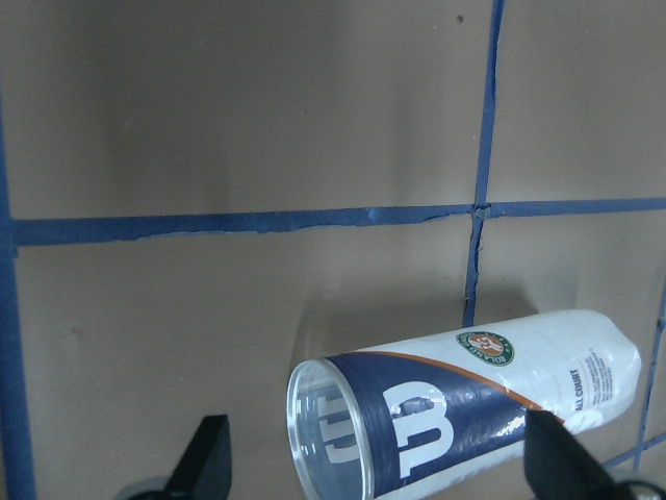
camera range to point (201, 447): 0.125 m
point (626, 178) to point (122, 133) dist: 0.354 m
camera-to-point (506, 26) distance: 0.280 m
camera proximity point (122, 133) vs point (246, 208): point (122, 133)
